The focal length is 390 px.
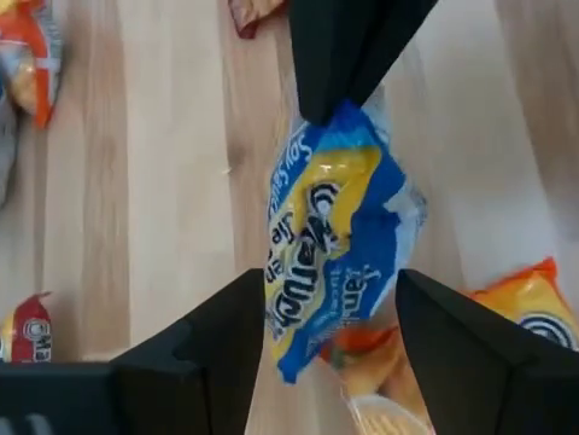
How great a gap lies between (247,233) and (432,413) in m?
0.181

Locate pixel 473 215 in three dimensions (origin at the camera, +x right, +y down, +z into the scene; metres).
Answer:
(0.096, -0.001, 0.201)

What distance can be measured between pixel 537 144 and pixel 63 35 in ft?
1.317

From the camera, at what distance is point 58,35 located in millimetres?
339

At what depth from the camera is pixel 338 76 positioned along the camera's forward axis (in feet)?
0.351

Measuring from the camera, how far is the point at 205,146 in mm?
279

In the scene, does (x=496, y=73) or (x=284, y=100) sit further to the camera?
(x=284, y=100)

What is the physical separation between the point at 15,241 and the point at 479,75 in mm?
379

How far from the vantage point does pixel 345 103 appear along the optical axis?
11.4 centimetres

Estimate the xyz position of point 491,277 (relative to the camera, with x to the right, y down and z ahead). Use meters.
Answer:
(0.102, 0.030, 0.193)

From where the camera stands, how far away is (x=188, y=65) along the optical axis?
29.9cm

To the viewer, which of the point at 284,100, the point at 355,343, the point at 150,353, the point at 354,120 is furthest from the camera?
the point at 284,100

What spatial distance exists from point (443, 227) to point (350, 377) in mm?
91

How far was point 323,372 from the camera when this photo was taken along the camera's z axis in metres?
0.218

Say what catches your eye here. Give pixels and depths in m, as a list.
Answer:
- blue Maruchan noodle packet [331,236]: 0.116 m

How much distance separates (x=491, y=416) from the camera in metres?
0.062

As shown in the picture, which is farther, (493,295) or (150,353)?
(493,295)

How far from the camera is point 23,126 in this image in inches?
14.26
